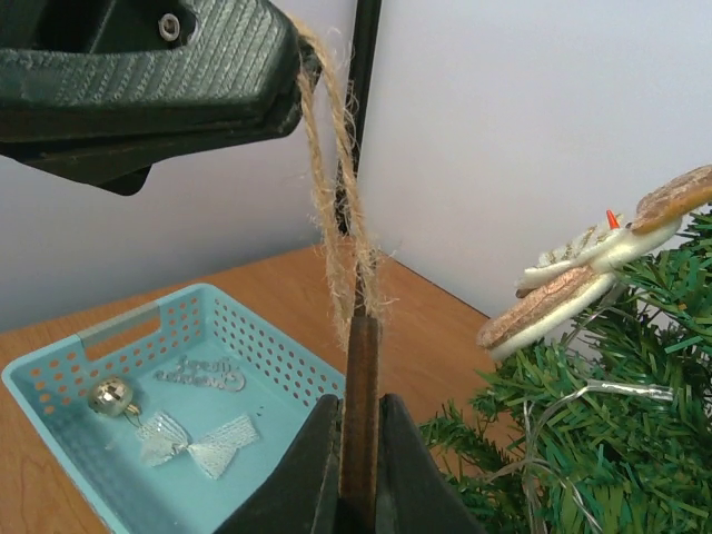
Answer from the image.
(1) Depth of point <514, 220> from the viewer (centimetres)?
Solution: 63.4 cm
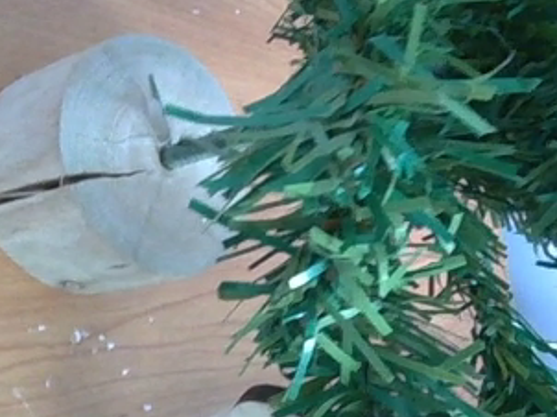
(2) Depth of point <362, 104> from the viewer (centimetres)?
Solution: 9.5 cm
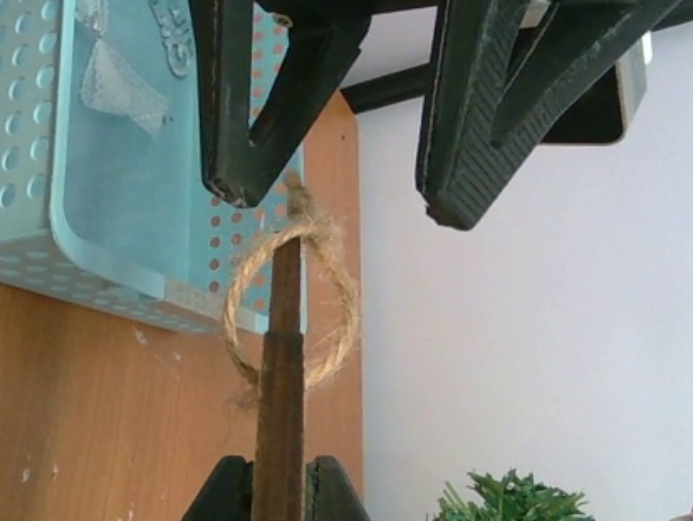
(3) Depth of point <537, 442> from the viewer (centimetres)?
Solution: 66.0 cm
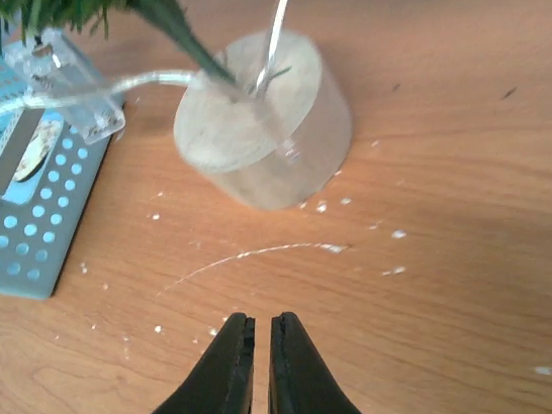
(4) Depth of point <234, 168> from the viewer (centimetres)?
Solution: 19.5 cm
